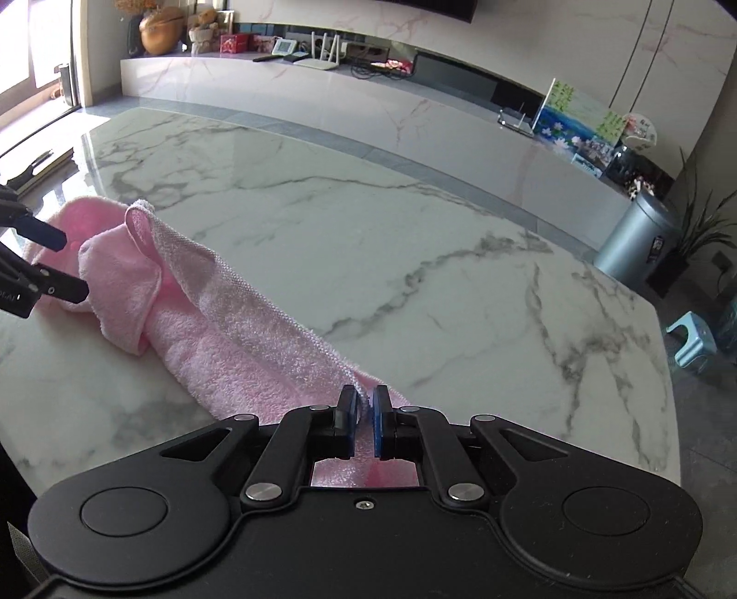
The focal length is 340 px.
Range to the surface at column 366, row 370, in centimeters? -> Around 27.0 cm.
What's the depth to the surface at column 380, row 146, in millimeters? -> Around 1390 mm.
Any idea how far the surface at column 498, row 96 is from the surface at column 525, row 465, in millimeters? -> Around 1684 mm.
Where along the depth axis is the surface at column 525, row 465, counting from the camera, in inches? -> Around 2.4 in.
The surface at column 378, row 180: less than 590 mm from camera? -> Yep.
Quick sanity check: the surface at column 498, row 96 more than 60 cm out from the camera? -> Yep.
